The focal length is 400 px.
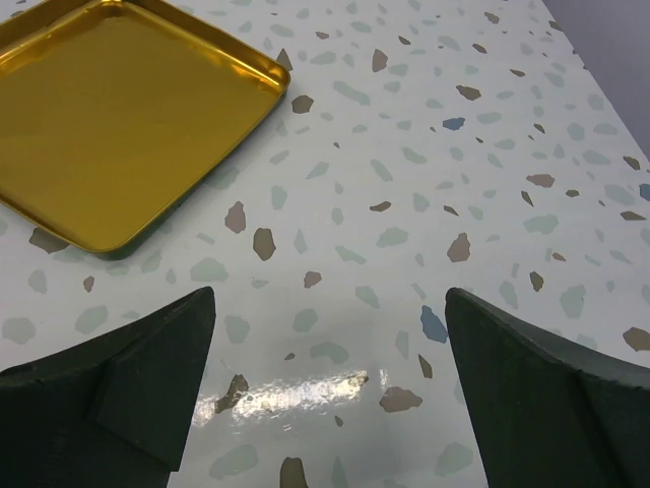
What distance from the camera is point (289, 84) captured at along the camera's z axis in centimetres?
28.7

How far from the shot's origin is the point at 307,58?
0.303m

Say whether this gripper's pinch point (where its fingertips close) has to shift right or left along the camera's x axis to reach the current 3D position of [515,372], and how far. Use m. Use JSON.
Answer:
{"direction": "right", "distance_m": 0.045}

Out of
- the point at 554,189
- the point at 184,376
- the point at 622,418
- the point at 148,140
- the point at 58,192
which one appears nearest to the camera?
the point at 622,418

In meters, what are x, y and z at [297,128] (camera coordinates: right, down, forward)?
(-0.024, -0.082, 0.268)

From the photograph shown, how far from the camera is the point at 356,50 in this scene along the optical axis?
315 mm

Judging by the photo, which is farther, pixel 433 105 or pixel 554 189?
pixel 433 105

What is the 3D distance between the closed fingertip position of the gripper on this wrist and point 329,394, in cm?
6.7

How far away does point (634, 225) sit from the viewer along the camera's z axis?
0.268m

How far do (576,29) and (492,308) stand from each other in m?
0.384

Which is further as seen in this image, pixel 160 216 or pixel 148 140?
pixel 148 140

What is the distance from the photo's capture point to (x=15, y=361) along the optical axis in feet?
0.595

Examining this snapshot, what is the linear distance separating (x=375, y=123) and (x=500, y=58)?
5.68 inches

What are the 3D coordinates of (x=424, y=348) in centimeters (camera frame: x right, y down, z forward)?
(4.8, 5.1, 20.9)

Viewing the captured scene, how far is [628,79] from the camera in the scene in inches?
13.23

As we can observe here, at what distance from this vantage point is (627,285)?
244 millimetres

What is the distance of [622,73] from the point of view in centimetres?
34.0

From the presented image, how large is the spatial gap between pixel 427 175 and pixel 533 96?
13.5 cm

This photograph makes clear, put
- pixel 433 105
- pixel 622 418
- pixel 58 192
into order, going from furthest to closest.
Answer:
pixel 433 105, pixel 58 192, pixel 622 418

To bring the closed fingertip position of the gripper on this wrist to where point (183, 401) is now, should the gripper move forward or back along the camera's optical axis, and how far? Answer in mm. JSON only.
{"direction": "back", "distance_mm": 31}

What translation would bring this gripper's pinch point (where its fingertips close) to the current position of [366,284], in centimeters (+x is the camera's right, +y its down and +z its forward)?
(2.0, 0.1, 7.3)

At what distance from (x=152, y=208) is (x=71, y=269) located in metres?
0.052

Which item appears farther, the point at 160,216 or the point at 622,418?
the point at 160,216

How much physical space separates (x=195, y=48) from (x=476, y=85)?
8.54 inches

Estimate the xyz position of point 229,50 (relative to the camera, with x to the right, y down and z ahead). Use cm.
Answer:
(-7.5, -14.5, 28.8)

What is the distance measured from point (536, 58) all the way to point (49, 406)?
40.3 centimetres

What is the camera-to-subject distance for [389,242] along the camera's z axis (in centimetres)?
23.7
